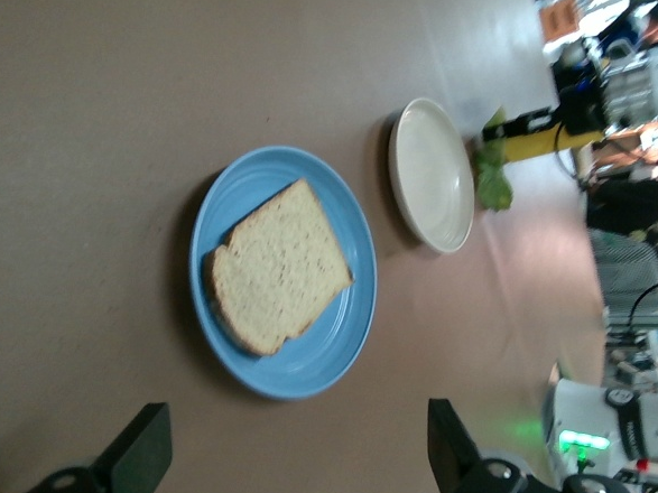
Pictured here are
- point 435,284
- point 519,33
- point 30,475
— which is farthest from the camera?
point 519,33

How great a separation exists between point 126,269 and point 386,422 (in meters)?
0.307

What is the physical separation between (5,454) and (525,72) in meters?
1.162

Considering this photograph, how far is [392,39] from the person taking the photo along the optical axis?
559 mm

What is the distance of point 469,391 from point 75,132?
55.3 cm

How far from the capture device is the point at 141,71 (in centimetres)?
29.2

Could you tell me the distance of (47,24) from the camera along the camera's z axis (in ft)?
0.826

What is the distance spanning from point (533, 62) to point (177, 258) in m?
1.134

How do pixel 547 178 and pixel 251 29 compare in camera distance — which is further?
pixel 547 178

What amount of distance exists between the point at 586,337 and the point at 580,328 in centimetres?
6.7

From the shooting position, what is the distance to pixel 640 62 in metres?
0.572

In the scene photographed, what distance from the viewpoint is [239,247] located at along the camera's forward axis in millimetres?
311

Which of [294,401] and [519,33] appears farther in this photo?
[519,33]

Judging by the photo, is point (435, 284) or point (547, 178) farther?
point (547, 178)

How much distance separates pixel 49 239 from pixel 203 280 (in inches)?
3.68

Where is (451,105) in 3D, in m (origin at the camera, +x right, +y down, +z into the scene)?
(0.190, -0.219, 0.673)

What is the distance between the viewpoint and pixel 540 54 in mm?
1183

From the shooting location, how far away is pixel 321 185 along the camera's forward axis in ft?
1.279

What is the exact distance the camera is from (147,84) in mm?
294

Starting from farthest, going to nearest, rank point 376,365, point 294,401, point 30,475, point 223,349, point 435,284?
point 435,284
point 376,365
point 294,401
point 223,349
point 30,475

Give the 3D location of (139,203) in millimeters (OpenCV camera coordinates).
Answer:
(-123, -28, 280)

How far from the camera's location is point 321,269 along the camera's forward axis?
0.370 meters

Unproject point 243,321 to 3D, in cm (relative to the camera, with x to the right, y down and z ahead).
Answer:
(-6.0, 5.2, 30.4)
